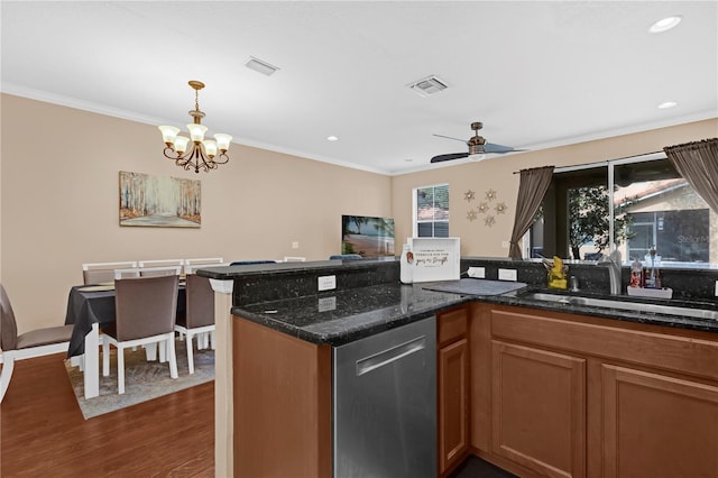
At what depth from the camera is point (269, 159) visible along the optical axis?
5355 mm

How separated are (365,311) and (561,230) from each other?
4.96m

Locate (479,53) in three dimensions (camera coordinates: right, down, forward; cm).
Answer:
(98, -151, 267)

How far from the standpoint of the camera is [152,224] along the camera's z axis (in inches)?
163

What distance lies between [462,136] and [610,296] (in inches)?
138

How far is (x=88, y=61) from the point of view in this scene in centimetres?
278

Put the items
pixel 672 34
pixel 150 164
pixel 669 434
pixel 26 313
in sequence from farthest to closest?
pixel 150 164 > pixel 26 313 > pixel 672 34 > pixel 669 434

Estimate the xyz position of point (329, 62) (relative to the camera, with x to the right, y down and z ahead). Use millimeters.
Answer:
(-254, -1512, 2809)

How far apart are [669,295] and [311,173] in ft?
16.9

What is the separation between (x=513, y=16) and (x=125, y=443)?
366cm

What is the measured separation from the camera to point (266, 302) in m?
1.54

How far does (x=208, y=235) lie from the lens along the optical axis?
4.63m

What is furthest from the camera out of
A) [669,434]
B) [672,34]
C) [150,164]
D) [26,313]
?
[150,164]

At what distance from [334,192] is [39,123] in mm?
4106

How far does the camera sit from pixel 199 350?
143 inches

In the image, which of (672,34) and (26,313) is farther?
(26,313)

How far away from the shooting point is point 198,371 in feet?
9.97

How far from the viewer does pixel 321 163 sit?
241 inches

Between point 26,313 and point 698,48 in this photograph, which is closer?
point 698,48

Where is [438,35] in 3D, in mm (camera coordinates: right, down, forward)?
(587, -1511, 2436)

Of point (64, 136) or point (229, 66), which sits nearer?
point (229, 66)

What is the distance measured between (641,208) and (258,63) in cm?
508

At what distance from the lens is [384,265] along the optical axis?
85.3 inches
